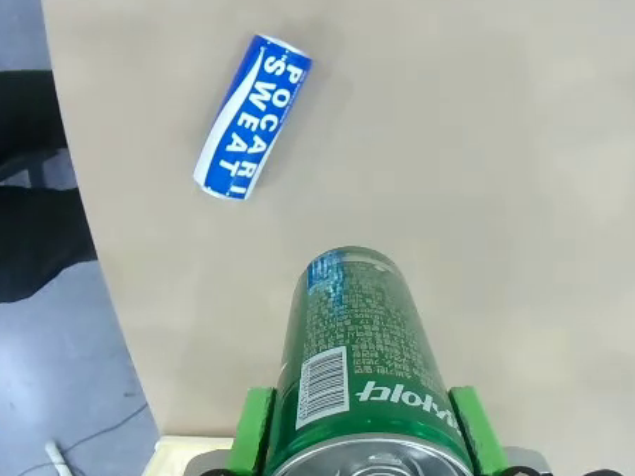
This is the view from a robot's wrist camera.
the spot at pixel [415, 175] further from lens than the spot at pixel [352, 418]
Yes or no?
Yes.
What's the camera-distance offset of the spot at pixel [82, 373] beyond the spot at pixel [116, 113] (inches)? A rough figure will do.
Something like 47 inches.
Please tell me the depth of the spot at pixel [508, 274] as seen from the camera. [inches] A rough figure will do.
About 18 inches from the camera.
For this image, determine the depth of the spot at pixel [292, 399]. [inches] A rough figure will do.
5 inches or so.
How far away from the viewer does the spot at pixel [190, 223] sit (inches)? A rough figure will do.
It's about 19 inches away.
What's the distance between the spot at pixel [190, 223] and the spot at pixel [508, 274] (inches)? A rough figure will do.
Straight line: 12 inches.
